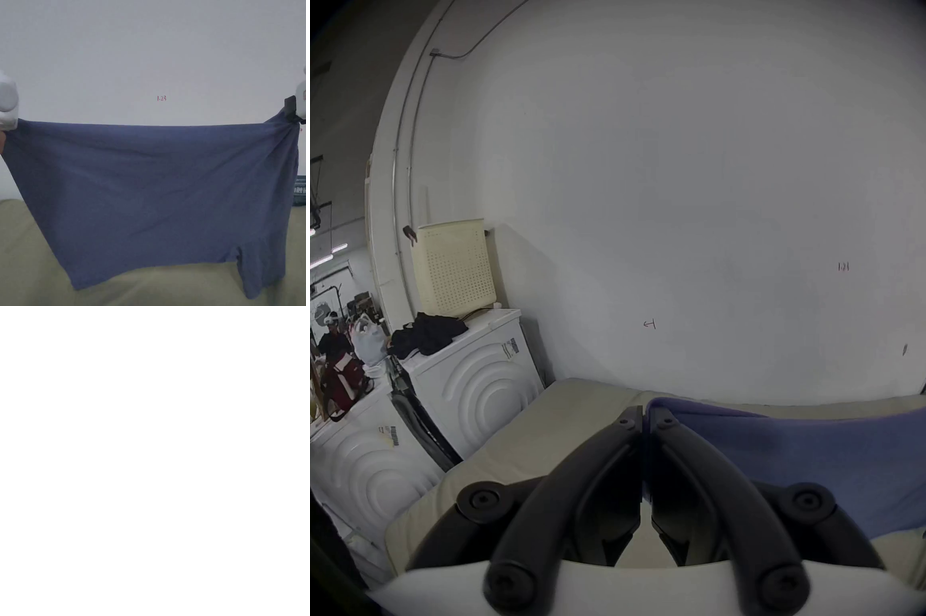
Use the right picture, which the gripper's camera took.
Operator: Which is closer to where the photo was taken from, the point at column 719, row 236 or the cream basket at pixel column 452, row 268?
Robot: The point at column 719, row 236
Operator: Which is closer to where the photo was taken from, the point at column 486, row 344 or the point at column 796, row 339?
Robot: The point at column 796, row 339
Operator: Which is closer to where the photo was taken from, the point at column 492, row 217 or the point at column 841, row 304?
Robot: The point at column 841, row 304
Operator: Which is closer to where the photo was taken from, the point at column 772, row 327 or the point at column 636, row 391?
Robot: The point at column 772, row 327
